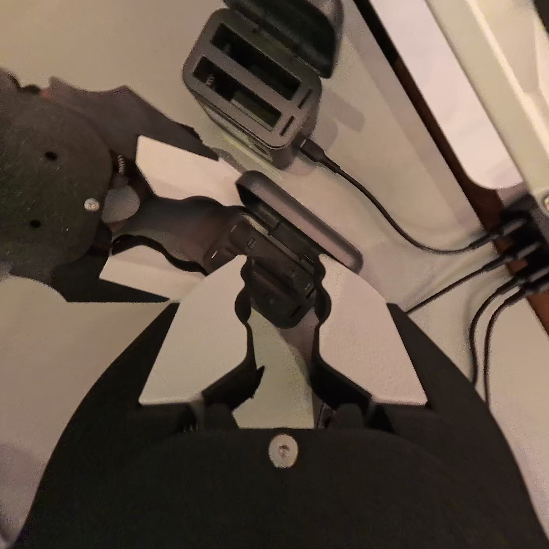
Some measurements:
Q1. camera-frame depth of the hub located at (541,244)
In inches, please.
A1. 6.5 inches

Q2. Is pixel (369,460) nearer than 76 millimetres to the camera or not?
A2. Yes

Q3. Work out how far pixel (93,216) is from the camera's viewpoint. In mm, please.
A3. 124 millimetres

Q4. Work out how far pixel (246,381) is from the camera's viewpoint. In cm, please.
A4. 7.3 centimetres

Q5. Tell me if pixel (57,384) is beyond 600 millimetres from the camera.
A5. No

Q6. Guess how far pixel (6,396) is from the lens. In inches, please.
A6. 10.2 inches

